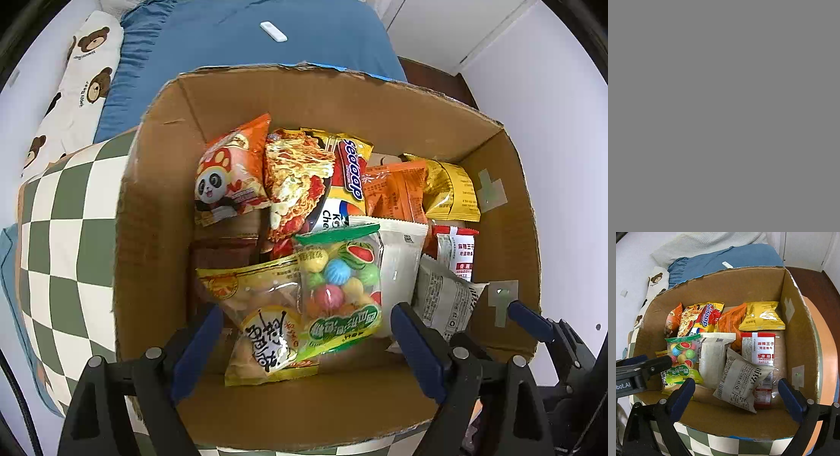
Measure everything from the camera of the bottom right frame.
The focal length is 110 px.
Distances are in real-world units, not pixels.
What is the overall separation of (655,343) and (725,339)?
19.7 centimetres

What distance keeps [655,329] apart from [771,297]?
29.8 cm

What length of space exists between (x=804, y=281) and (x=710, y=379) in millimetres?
1649

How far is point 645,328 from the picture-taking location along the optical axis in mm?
210

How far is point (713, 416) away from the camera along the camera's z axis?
125 mm

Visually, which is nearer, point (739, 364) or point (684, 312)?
point (739, 364)

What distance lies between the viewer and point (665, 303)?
0.787 ft

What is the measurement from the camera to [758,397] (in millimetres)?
158

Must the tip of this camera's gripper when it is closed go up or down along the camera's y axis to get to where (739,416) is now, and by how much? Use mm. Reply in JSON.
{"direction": "down", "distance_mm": 63}

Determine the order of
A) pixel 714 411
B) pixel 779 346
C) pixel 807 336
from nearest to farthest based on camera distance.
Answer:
pixel 807 336 → pixel 714 411 → pixel 779 346

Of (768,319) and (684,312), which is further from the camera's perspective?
(684,312)

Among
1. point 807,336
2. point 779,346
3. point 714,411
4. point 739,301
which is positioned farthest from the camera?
point 739,301

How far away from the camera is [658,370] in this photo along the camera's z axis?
0.334 ft

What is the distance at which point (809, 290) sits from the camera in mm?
959

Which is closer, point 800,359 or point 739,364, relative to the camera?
point 800,359

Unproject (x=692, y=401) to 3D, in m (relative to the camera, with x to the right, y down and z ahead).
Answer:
(-0.077, 0.119, 0.192)

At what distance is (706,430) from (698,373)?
97 millimetres

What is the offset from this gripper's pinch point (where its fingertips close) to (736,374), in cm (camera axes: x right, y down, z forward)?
(0.1, 0.2, 1.9)

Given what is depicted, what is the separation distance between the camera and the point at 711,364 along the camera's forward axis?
174mm

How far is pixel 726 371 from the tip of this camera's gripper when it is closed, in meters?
0.03

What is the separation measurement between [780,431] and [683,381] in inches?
6.51

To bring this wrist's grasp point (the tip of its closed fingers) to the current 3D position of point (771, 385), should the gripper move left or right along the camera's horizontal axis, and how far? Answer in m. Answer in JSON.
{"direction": "right", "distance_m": 0.060}

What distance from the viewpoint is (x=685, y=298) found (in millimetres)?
229

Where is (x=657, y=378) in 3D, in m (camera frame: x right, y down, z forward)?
(-0.191, 0.090, 0.231)

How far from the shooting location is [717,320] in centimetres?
23.5

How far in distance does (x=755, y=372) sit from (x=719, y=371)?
0.06 m

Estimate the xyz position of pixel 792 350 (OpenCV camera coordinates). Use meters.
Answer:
(0.103, 0.010, 0.149)
